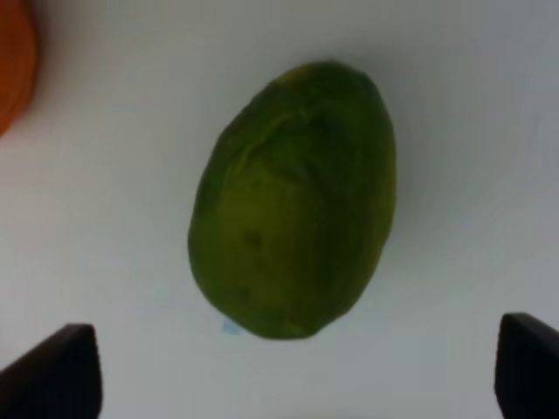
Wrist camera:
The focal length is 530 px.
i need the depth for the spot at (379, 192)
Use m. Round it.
The camera is 0.16 m from the spot at (379, 192).
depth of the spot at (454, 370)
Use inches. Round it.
9 in from the camera.
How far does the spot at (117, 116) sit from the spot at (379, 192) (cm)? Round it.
Around 11 cm, point to point.
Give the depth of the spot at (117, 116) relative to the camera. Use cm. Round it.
Looks like 21 cm.
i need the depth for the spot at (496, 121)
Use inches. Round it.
It's roughly 8 in from the lens.
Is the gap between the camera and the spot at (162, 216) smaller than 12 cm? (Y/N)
N
